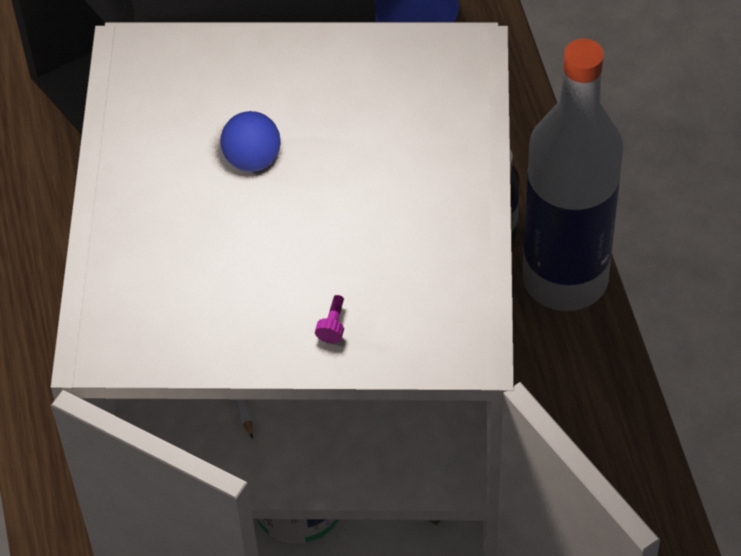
Camera-to-pixel (621, 258) range? Measure in meters.
3.0 m
I'm trying to figure out if the ball at pixel (250, 141) or the bottle at pixel (572, 190) is closer to the camera. Which?
The ball
How much more remote from the camera is pixel (43, 206) than the bolt at pixel (331, 323)? Measure in meters.
0.5 m
What's the distance from my viewpoint to pixel (64, 18)? Measure in meters.
2.0 m
